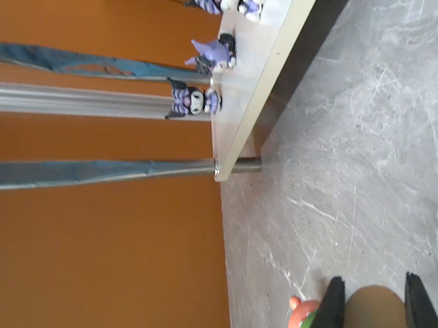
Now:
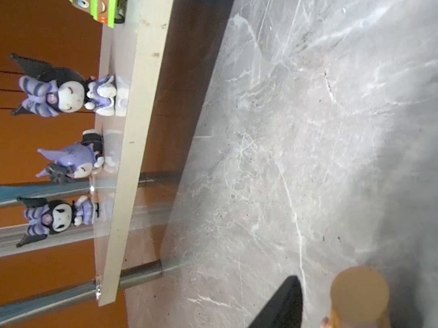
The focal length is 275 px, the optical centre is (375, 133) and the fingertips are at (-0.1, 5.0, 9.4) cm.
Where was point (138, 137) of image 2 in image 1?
[284, 50]
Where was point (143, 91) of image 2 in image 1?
[302, 6]
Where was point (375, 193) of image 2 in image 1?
out of view
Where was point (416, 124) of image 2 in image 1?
out of view
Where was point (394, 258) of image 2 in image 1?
out of view
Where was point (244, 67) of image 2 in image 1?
out of view
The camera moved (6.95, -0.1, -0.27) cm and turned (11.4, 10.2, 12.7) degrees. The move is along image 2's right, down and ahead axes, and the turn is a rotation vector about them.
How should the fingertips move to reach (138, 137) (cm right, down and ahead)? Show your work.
Match in image 1: (284, 50)
Lens distortion: small
Without the rotation = (284, 50) rotated by (-11.4, -10.2, -12.7) degrees = (219, 131)
Shift in x = 219 - 138 = 81 px
Pixels from centre = 219 - 375 = -156 px
Depth = (focal length · move right - pixels from centre · move ahead) / shift = (275 · 6.95 - (-156) · (-0.27)) / 81 = (1911.25 - 42.12) / 81 = 1869.13 / 81 = 23.1 cm
Right of the camera = (x - centre x) · depth / focal length = (138 - 375) · 23.1 / 275 = -19.9 cm
Down from the camera = (y - centre y) · depth / focal length = (137 - 133) · 23.1 / 275 = 0.3 cm
Offset = (right, down, depth) - fingertips = (-19.9, 0.3, 23.1) - (-0.1, 5.0, 9.4) = (-19.8, -4.7, 13.7) cm
Between the fingers? no
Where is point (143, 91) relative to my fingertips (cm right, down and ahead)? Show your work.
Match in image 1: (302, 6)
Lens distortion: small
Without the rotation = (302, 6) rotated by (-11.4, -10.2, -12.7) degrees = (232, 85)
Shift in x = 232 - 143 = 89 px
Pixels from centre = 232 - 375 = -143 px
Depth = (focal length · move right - pixels from centre · move ahead) / shift = (275 · 6.95 - (-143) · (-0.27)) / 89 = (1911.25 - 38.61) / 89 = 1872.64 / 89 = 21.0 cm
Right of the camera ≈ -17.7 cm
Down from the camera ≈ -3.0 cm
Offset = (right, down, depth) - fingertips = (-17.7, -3.0, 21.0) - (-0.1, 5.0, 9.4) = (-17.6, -8.0, 11.6) cm
Between the fingers? no
